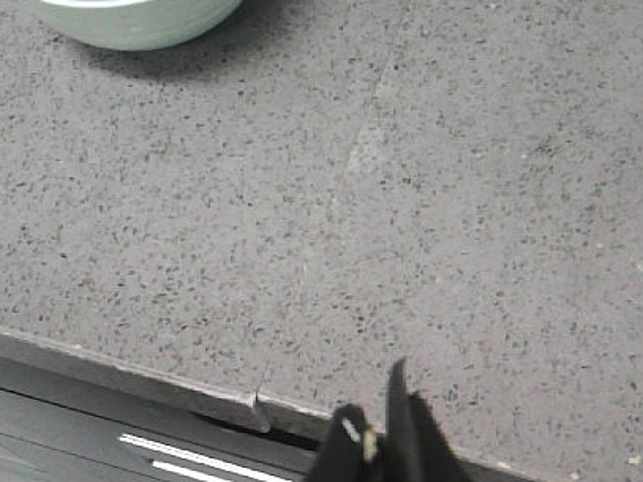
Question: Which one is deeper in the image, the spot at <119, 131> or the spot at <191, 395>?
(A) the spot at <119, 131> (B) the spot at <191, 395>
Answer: A

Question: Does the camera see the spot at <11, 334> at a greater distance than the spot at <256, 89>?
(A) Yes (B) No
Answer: B

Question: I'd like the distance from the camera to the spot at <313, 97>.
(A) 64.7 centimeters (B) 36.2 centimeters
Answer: B

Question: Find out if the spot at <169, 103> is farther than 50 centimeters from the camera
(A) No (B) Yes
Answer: A

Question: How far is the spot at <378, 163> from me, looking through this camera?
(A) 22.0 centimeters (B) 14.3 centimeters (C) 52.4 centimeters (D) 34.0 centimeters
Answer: D

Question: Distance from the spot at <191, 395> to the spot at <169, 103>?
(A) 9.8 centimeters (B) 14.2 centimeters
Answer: B

